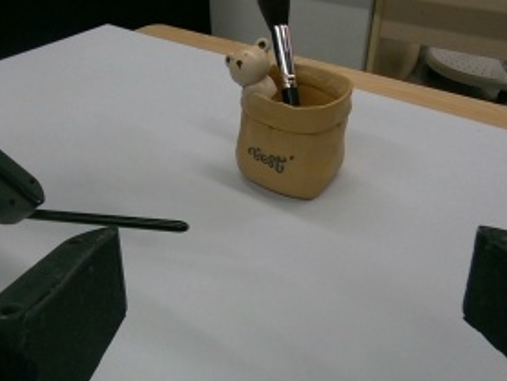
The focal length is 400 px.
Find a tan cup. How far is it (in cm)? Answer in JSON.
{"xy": [289, 152], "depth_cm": 27.4}
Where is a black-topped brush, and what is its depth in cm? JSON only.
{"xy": [279, 19], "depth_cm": 28.8}
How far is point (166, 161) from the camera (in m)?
0.347
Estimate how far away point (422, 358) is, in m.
0.205
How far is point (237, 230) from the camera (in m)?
0.280
